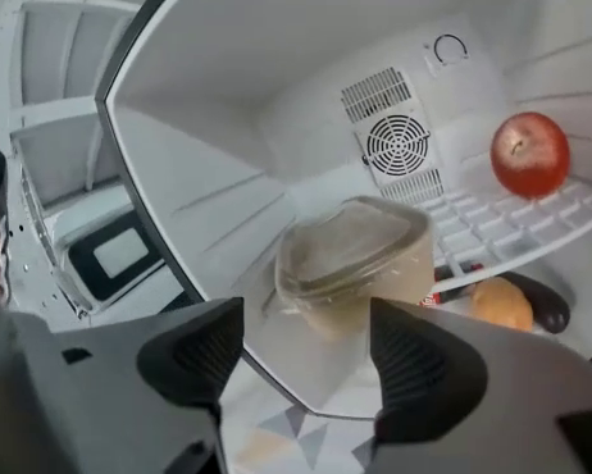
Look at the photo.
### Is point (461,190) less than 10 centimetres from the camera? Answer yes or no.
No

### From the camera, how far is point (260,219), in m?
I'd estimate 0.229 metres.

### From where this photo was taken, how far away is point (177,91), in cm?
It's 12.7 centimetres away.

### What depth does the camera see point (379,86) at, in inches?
The camera is 7.4 inches from point (379,86).

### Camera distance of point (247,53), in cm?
About 12.4 centimetres from the camera.

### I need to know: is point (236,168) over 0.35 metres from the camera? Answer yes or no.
No

